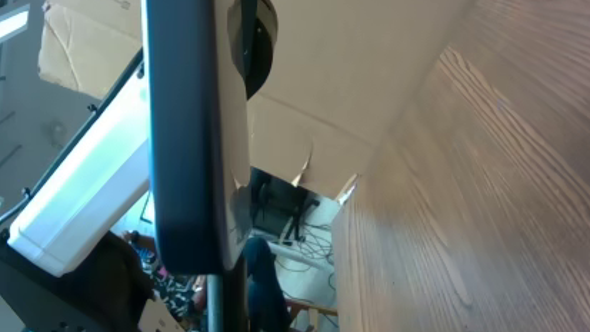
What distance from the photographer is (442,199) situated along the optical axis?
2.109ft

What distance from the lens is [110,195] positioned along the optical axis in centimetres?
29.4

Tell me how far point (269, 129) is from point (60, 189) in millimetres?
736

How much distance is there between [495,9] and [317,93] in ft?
1.14

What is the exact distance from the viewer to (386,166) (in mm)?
869

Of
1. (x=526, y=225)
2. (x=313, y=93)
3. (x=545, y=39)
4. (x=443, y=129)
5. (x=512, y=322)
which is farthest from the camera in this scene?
(x=313, y=93)

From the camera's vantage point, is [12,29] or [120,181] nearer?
[120,181]

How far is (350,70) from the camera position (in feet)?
3.01

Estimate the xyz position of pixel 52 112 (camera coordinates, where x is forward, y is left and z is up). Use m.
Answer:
(4.259, 2.350, 0.523)

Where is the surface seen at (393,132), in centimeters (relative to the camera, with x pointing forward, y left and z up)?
(90.8, -18.3, 6.3)

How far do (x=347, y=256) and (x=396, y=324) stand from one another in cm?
25.2

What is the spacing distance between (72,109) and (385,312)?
4286 mm

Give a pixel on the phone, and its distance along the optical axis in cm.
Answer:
(189, 98), 5.5 cm

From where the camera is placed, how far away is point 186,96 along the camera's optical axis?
55 mm

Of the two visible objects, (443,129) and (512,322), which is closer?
(512,322)

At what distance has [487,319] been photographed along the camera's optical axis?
0.47 metres

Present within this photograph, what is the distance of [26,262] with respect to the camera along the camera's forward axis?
12.34 inches

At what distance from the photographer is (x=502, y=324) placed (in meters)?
0.45
